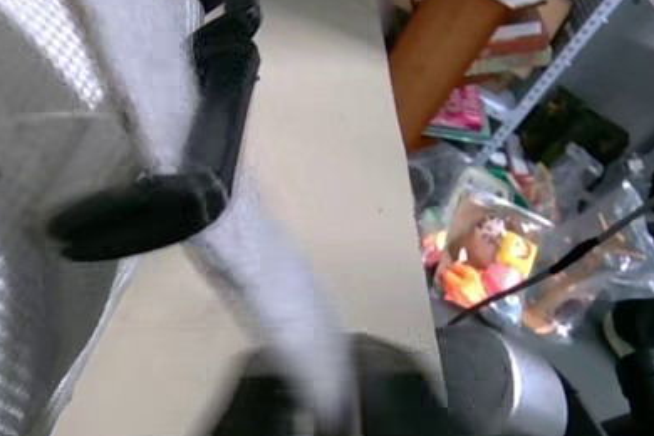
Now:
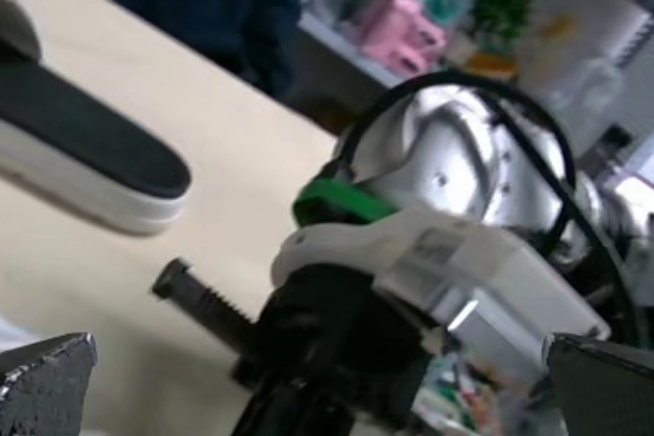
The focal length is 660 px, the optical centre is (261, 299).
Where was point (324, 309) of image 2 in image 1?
out of view
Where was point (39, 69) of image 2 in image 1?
out of view
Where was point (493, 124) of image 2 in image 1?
moved
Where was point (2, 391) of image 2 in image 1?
on the gripper
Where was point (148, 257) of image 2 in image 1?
out of view
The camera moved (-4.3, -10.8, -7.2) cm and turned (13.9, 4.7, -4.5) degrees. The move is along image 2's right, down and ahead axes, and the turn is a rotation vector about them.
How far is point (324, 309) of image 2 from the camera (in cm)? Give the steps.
Same point in image 1: out of view, so can't triangulate
Estimated depth ≈ 21.2 cm
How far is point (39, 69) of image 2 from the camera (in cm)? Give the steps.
Same point in image 1: out of view, so can't triangulate
Estimated depth ≈ 37.2 cm
